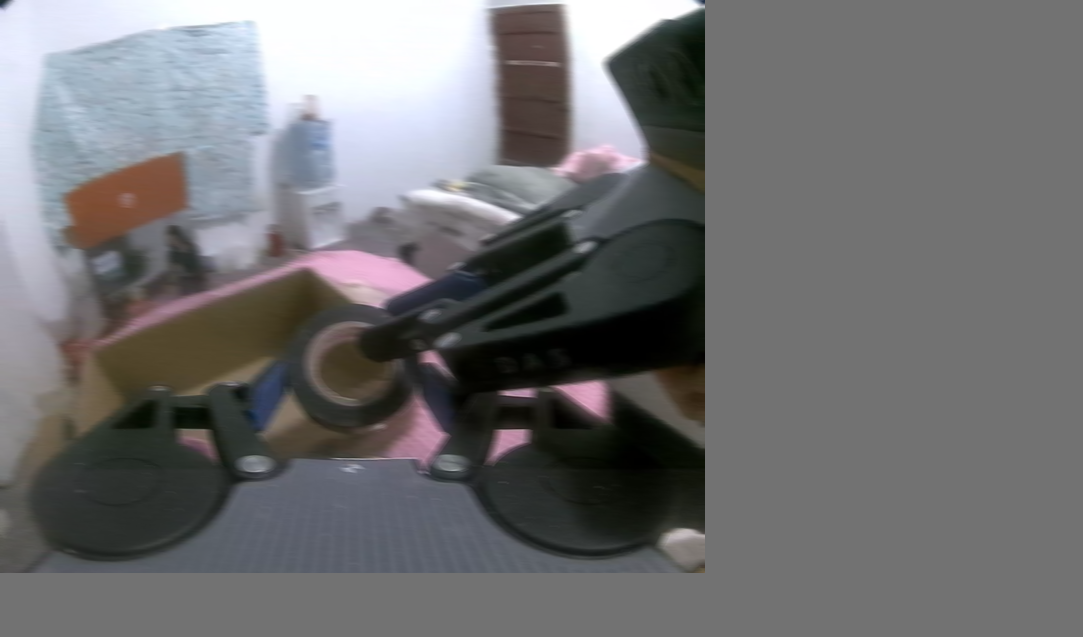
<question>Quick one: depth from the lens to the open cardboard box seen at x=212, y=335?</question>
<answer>383mm.</answer>
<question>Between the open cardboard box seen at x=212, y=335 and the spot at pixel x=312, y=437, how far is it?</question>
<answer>203mm.</answer>
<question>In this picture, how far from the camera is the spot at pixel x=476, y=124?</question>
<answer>2447mm.</answer>
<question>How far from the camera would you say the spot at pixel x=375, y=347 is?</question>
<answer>137mm.</answer>
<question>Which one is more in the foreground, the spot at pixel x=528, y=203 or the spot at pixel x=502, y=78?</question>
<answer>The spot at pixel x=528, y=203.</answer>
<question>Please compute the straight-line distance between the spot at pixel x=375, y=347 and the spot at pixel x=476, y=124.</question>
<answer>2913mm.</answer>
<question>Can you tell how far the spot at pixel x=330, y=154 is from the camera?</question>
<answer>1685mm.</answer>
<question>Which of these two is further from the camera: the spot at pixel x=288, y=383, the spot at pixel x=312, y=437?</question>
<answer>The spot at pixel x=312, y=437.</answer>
